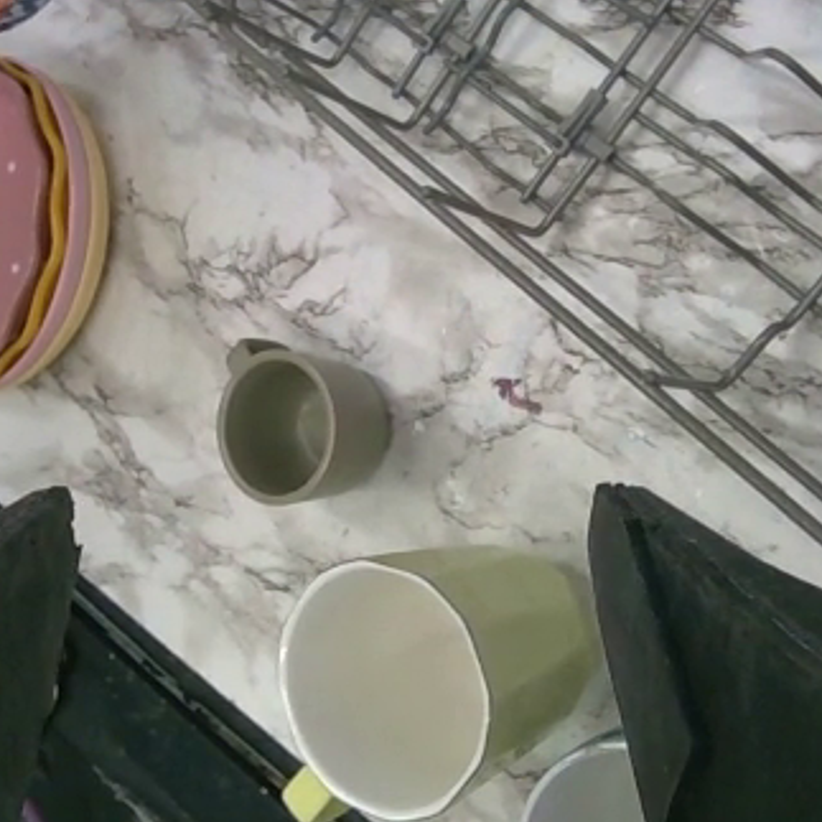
1. Does a push to the left in the image carry the grey-beige mug @ (304, 421) toward or away from the pale yellow mug @ (428, 662)?
away from
2. If the pale yellow mug @ (428, 662) were pushed toward the right edge of the photo, would it get horizontally farther from the grey-beige mug @ (304, 421)?
yes
3. Suppose a robot drags the dish rack @ (693, 6) a little to the left. Relative to the image, is that toward the centre or away from the centre?
toward the centre
4. Suppose a fan blew on the dish rack @ (693, 6) from the side that faces the centre of the picture. Which way would it get pushed, right or left?
right
